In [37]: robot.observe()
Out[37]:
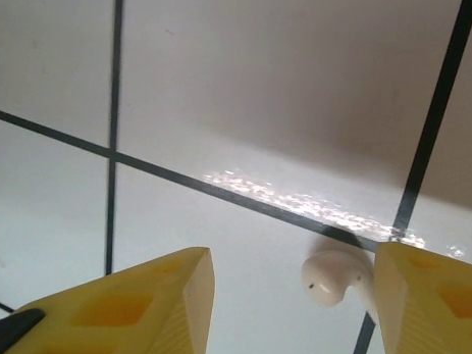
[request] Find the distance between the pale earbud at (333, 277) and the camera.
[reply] About 12.3 centimetres
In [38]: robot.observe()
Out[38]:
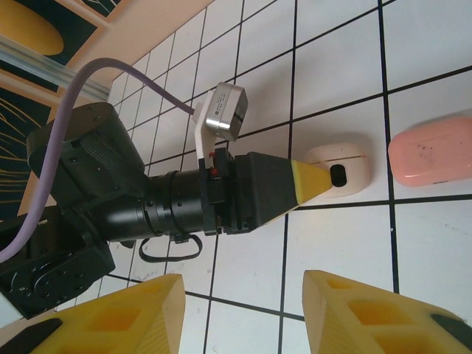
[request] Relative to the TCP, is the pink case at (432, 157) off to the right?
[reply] Yes
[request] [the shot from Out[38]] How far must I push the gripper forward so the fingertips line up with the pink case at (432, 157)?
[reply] About 12.1 centimetres
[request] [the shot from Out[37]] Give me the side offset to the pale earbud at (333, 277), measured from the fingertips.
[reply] Right by 1.3 centimetres
